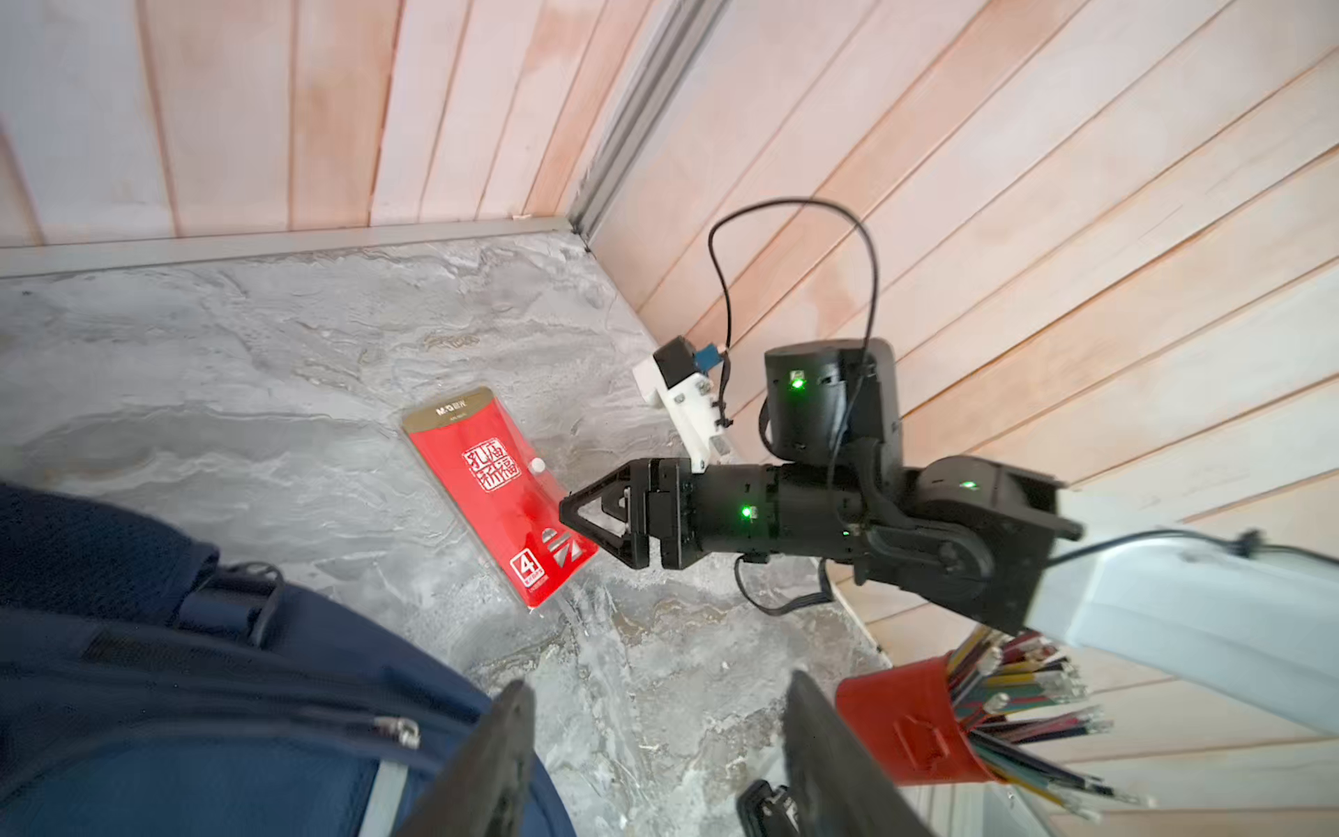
Tell me whether the red packet @ (476, 451) has to head closer to the camera or farther from the camera to reach the zip slider @ (397, 727). closer
Which way must the bag @ (211, 704) move to reach the red packet @ (476, 451), left or right? right
which direction in depth does the bag @ (211, 704) travel to get to the red packet @ (476, 451): farther from the camera or closer to it? farther
In the image, is the zip slider @ (397, 727) up or down from the red packet @ (476, 451)? down
Without touching the camera, which way should the zip slider @ (397, 727) be moved sideways so that it's centred horizontally in the frame? right
With the gripper camera view in mind, would the red packet @ (476, 451) be narrower than 3 cm? no
vertically in the picture, does the bag @ (211, 704) go down or up to reach the red packet @ (476, 451)? up
